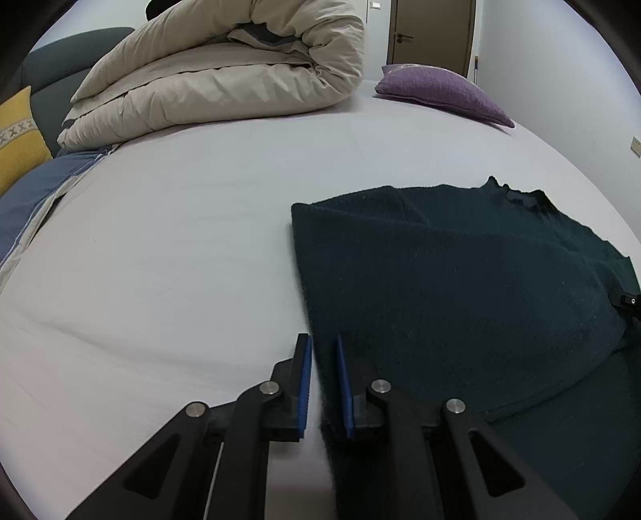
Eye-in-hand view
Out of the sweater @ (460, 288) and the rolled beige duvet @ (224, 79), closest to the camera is the sweater.
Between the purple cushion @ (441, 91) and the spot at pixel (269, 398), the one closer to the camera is the spot at pixel (269, 398).
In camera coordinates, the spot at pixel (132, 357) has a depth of 10.8 centimetres.
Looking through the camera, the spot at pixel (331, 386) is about 10.2 centimetres away.
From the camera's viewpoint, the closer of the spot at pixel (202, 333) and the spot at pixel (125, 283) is the spot at pixel (202, 333).
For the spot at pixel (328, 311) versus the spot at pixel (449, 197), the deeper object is the spot at pixel (449, 197).
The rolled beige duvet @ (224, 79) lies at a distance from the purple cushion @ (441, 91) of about 55.2 centimetres.
